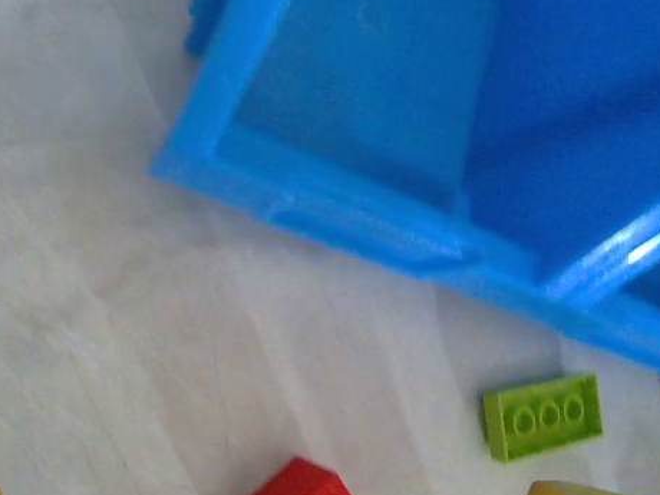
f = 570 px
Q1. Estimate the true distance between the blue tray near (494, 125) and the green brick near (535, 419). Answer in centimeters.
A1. approx. 13.9 cm

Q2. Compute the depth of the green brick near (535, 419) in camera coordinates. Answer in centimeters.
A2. approx. 26.0 cm

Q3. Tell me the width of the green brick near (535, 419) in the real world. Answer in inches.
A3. approx. 1.2 in

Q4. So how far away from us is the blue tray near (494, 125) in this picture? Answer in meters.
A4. approx. 0.263 m

